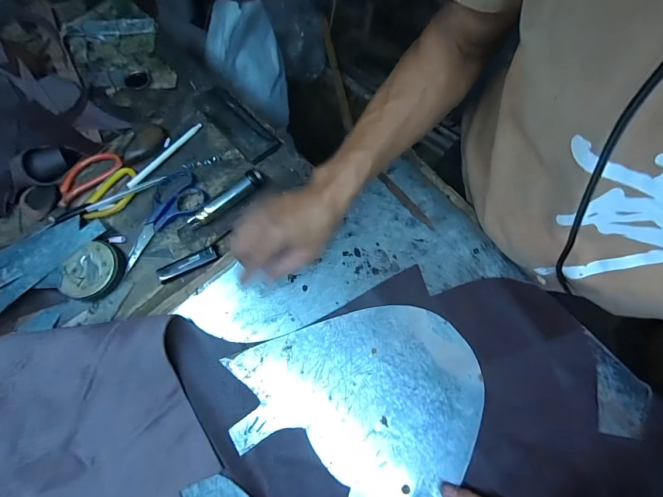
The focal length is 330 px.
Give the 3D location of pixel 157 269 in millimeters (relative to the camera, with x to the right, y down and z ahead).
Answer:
(-233, 29, 450)

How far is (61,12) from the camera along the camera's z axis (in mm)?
612

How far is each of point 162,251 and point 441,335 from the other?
38.9 cm

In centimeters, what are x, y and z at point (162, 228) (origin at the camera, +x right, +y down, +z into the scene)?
(-23.6, -2.7, 46.8)

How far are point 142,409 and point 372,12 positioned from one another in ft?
5.760

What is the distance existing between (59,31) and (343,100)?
1.181m

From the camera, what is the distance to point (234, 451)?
369mm

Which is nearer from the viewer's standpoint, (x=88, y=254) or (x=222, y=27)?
(x=88, y=254)

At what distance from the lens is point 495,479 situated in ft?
1.252

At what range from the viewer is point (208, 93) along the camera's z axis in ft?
1.778

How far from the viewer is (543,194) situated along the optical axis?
0.321m

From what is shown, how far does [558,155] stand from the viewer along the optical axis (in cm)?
27.1

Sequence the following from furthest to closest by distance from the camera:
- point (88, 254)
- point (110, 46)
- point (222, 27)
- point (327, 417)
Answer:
point (222, 27), point (110, 46), point (88, 254), point (327, 417)

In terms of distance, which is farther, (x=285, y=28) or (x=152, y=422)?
(x=285, y=28)

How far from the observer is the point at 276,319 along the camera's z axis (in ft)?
1.374

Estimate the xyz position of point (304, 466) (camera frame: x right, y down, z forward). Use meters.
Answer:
(-0.030, 0.244, 0.374)

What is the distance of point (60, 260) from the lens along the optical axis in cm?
42.9

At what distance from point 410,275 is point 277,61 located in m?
0.966

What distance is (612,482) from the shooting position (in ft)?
1.244

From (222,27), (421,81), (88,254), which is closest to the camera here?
(421,81)

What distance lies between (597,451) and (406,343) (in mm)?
252

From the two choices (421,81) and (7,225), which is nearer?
(421,81)

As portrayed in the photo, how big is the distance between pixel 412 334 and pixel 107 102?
0.598 meters
